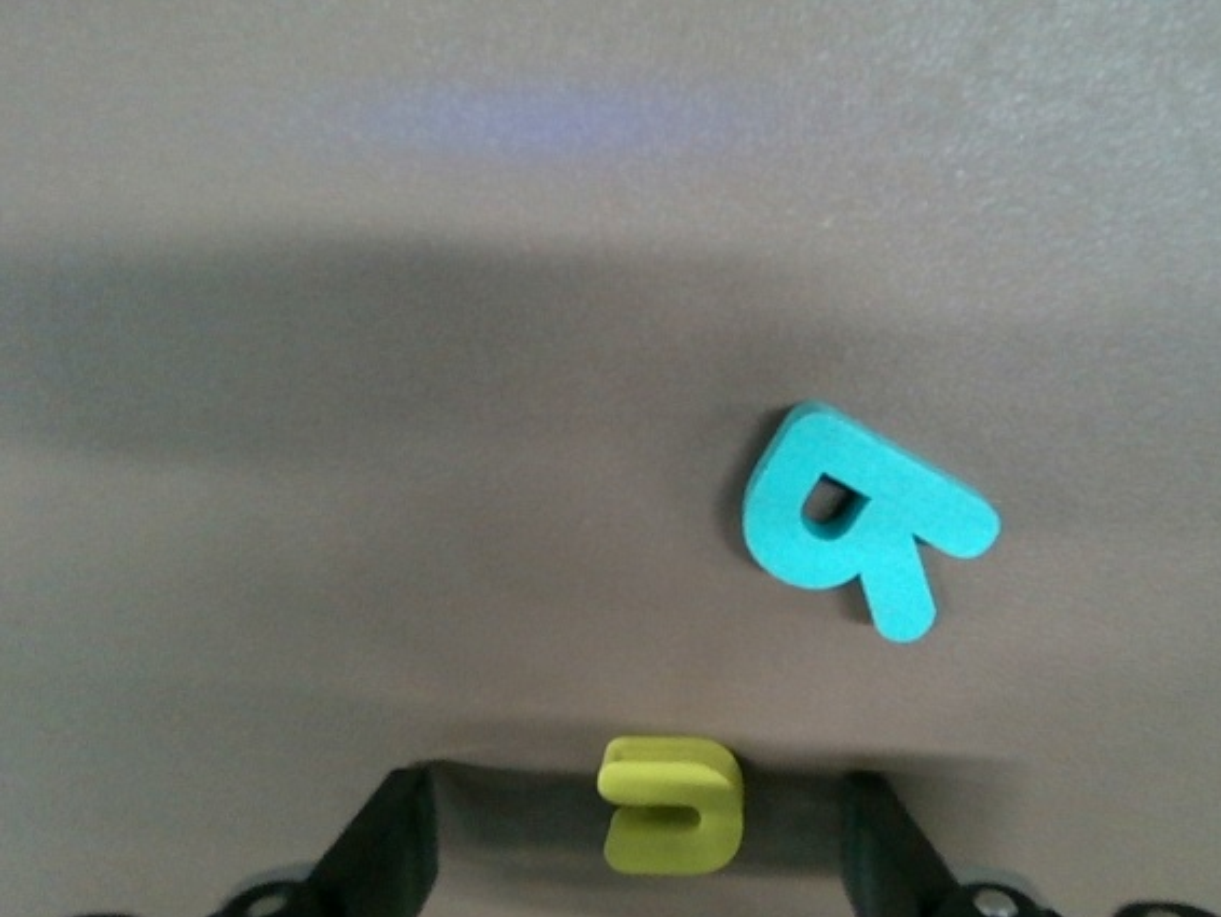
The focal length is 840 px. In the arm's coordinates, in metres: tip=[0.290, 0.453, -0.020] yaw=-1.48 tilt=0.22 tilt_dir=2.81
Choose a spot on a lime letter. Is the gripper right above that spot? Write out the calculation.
Lime letter: at (674, 803)
Spot straight below the gripper: (640, 788)
Gap right in the picture ~ 0.009 m
Gap up in the picture ~ 0.014 m
Picture right, in the arm's axes = (cos(yaw), sin(yaw)) = (cos(-1.48), sin(-1.48)) = (0.091, -0.996)
Picture up, in the arm's axes = (-sin(yaw), cos(yaw)) = (0.996, 0.091)
Move = gap right * picture right + gap up * picture up = 0.009 * (0.091, -0.996) + 0.014 * (0.996, 0.091) = (0.015, -0.008) m
Target = tip + move = (0.290, 0.453) + (0.015, -0.008) = (0.305, 0.445) m
Distance to move = sqrt(0.015**2 + (-0.008)**2) = 0.017 m
Lined up (within 0.02 m)? 0.017 < 0.02, so yes
